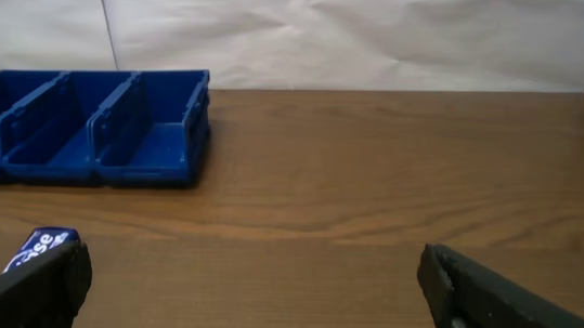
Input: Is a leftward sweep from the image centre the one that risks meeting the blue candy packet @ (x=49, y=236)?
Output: yes
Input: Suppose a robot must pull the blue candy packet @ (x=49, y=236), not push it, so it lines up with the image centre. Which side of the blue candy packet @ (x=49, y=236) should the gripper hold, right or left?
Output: right
